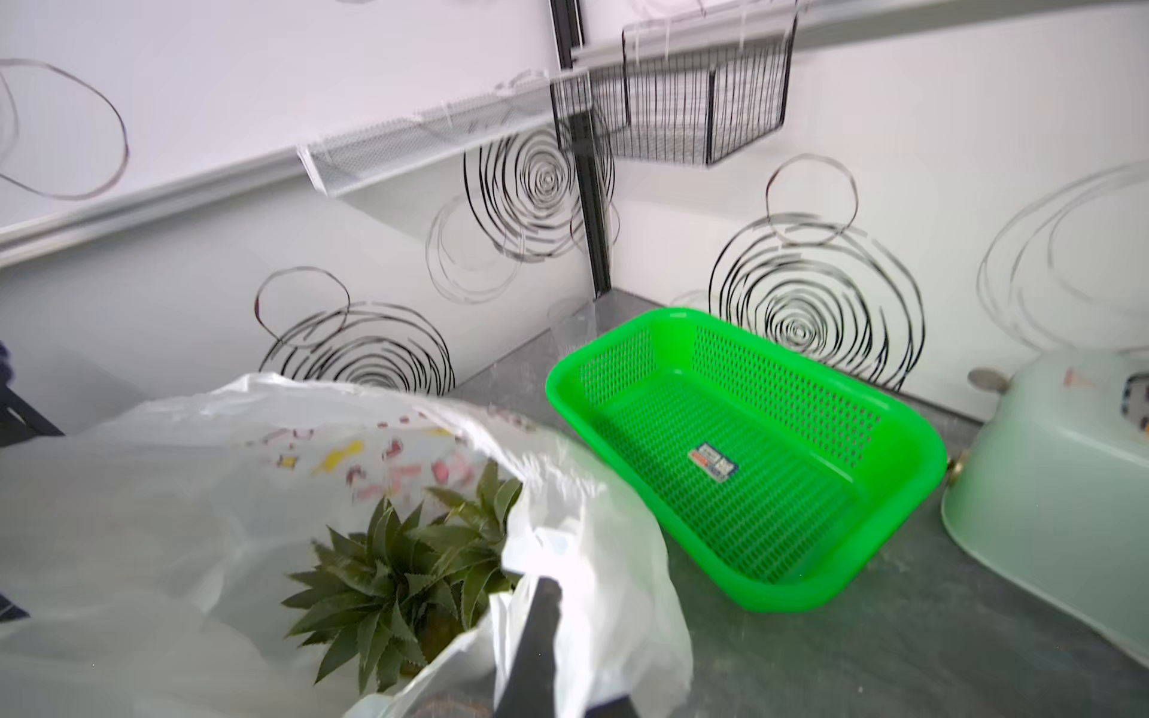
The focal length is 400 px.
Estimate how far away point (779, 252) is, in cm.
62.0
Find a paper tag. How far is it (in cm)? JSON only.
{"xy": [716, 465], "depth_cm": 49.6}
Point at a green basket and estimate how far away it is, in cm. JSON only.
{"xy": [780, 465], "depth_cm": 47.9}
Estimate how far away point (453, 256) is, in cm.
72.7
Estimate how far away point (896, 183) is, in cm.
47.5
